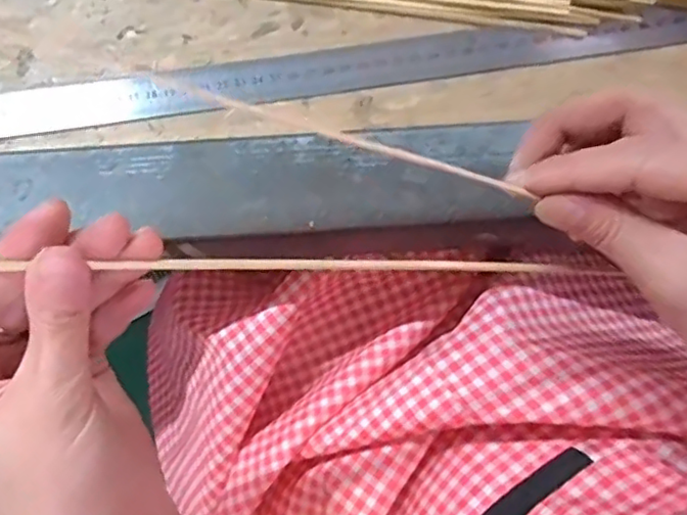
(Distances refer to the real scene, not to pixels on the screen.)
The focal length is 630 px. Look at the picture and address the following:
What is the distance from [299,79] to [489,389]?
19.6 cm

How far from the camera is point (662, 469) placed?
0.333 meters

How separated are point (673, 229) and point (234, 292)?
27.4 centimetres

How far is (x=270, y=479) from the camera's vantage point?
37.2 centimetres

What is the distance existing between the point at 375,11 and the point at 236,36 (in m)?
0.082

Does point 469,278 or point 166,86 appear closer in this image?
point 166,86

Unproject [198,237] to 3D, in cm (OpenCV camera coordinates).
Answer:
(-7.5, -1.0, 32.1)

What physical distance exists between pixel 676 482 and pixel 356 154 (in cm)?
22.0

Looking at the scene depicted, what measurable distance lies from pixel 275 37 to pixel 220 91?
4.8cm

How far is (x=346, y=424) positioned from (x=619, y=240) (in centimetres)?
19.3

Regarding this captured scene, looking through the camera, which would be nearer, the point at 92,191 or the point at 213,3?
the point at 92,191

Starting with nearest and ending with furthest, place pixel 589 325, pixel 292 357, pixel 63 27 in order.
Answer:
pixel 63 27 → pixel 589 325 → pixel 292 357

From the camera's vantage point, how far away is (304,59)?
1.165 feet

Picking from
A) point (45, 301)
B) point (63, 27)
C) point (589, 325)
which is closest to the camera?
point (45, 301)

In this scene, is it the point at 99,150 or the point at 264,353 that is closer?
the point at 99,150

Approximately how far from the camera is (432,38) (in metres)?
0.365

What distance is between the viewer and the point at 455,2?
369 mm

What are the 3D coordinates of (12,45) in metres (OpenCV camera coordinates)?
(-0.191, -0.123, 0.345)

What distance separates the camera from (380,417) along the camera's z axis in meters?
0.360

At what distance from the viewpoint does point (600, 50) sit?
374 millimetres

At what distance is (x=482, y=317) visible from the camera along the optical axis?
36.7 centimetres

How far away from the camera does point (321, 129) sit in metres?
0.347

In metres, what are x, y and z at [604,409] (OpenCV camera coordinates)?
(0.126, 0.074, 0.330)
